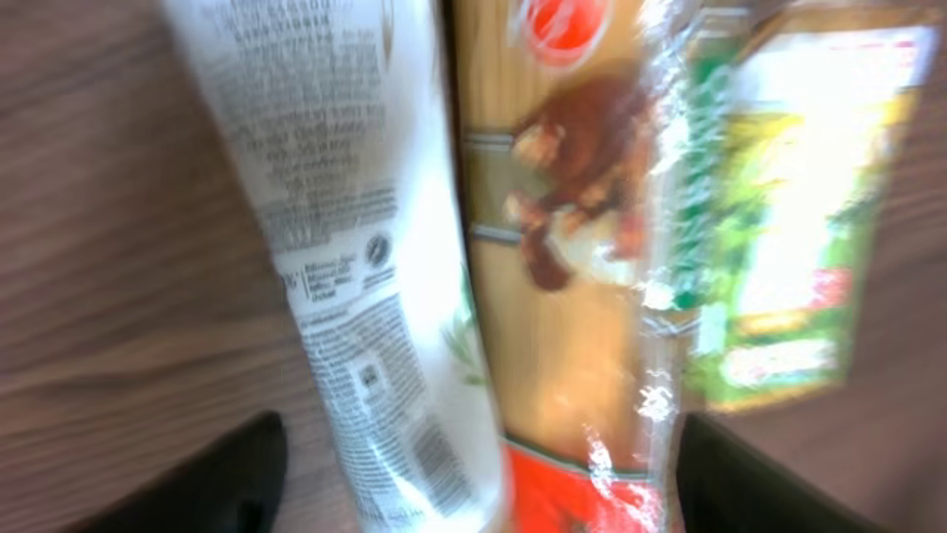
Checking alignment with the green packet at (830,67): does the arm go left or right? The green packet at (830,67) lies to the gripper's right.
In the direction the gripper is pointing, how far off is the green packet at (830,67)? Along where the gripper points, the separation between its tips and the green packet at (830,67) is 2.9in.
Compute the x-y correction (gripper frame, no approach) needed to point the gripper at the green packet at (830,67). In the gripper frame, pointing the fingers straight at the green packet at (830,67) calls for a shift of 3.9in to the right and 2.5in up.
